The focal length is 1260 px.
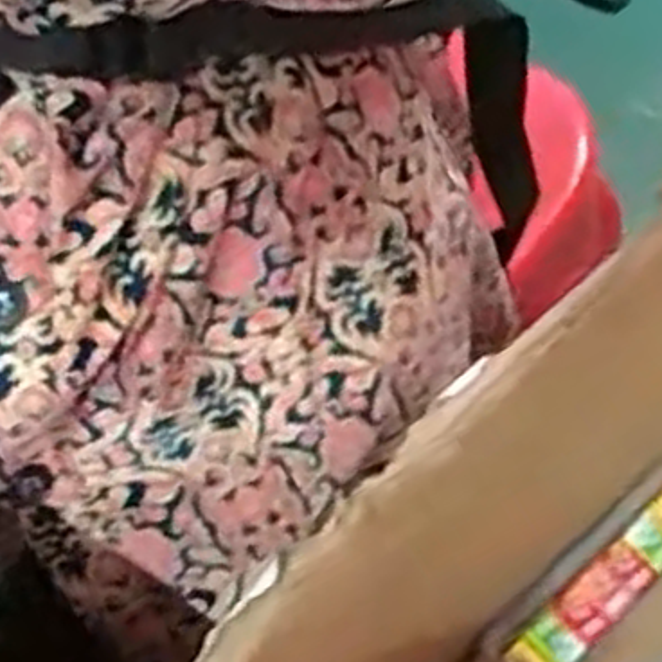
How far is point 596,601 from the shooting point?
61.5cm

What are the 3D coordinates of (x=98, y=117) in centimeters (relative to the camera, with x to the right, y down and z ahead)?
(-6.3, -5.7, 33.7)

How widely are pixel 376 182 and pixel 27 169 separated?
0.352 feet

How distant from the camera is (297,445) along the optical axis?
0.405 m

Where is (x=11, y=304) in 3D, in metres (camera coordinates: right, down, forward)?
(-0.089, -0.007, 0.347)

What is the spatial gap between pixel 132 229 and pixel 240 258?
0.035 meters

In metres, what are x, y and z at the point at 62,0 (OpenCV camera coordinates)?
(-0.060, -0.073, 0.280)

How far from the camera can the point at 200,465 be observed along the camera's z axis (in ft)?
1.326

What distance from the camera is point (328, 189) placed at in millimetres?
371

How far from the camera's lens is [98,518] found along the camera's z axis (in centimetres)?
40.4

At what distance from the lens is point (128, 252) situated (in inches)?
13.80

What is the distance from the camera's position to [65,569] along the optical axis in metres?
0.401

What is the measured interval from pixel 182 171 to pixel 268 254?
3.7 cm

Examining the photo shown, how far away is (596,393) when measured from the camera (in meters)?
0.653

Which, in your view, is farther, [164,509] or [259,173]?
[164,509]

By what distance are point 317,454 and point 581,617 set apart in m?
0.262

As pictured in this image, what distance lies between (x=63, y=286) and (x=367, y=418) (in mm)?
110

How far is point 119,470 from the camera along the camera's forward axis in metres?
0.394

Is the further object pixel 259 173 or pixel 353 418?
pixel 353 418

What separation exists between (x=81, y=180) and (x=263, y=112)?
57 mm
